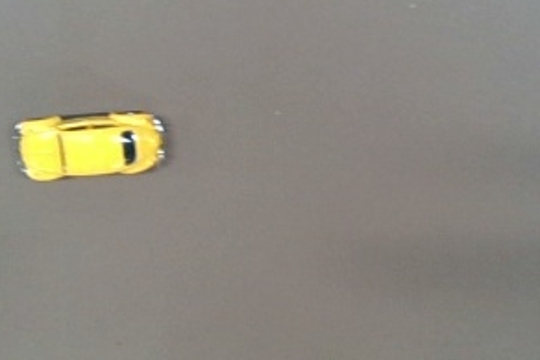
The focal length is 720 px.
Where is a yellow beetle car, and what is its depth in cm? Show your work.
Location: (89, 143)
Edges: (14, 151), (166, 138)
Size in pixels = √((166 - 14)² + (151 - 138)²) = 153 px
Real size ≈ 11.3 cm
Distance from the camera = focal length · real size / size in pixels = 720 · 11.3 / 153 = 53.2 cm
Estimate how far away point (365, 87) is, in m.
0.537
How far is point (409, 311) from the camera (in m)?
0.576
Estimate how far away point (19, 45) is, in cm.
53.4
